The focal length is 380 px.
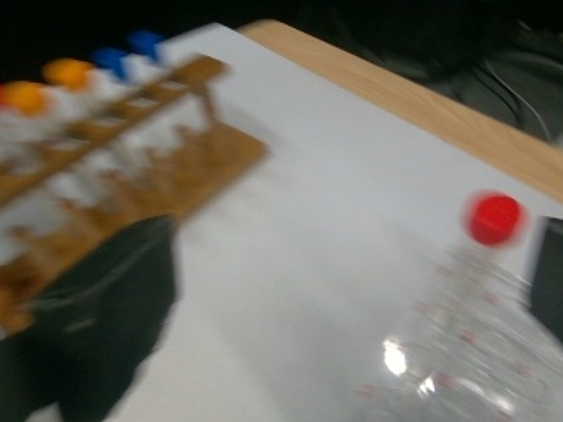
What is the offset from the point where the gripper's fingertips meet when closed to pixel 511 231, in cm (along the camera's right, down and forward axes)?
(6.8, 0.1, 2.5)

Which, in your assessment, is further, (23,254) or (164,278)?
(23,254)

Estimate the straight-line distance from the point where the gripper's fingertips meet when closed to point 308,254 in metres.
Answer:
0.180

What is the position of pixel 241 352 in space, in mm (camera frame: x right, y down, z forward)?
(-24, 89, 244)

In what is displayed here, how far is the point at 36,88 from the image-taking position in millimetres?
233

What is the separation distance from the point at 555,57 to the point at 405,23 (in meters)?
0.808

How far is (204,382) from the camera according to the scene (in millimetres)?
234

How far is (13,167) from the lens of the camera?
0.832 feet

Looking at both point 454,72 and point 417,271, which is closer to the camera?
point 417,271

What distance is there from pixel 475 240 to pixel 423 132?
0.255 metres

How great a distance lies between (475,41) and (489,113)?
29.6cm

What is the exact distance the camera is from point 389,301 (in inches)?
10.09

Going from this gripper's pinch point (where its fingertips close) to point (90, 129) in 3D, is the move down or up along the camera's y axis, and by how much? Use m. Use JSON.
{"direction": "up", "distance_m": 0.062}

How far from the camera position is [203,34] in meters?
0.561

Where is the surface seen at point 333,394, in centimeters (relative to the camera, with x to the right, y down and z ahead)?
(3.1, 10.7, 22.1)

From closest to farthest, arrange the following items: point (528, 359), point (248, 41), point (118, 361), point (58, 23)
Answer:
point (118, 361)
point (528, 359)
point (248, 41)
point (58, 23)

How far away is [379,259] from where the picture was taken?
280 mm

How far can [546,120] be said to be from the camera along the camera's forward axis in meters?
1.328

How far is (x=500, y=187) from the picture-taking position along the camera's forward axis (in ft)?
1.038

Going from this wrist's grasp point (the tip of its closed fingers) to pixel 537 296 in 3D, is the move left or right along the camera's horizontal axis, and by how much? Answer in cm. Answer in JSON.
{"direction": "right", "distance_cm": 3.7}

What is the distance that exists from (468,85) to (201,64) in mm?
1511

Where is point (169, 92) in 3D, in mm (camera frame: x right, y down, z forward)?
(-84, -90, 298)

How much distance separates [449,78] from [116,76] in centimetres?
156.3

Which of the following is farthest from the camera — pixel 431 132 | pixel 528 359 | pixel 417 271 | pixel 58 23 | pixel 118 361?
pixel 58 23

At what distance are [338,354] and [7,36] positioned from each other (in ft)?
2.920

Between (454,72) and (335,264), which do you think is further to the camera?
(454,72)

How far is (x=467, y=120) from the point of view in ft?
1.355
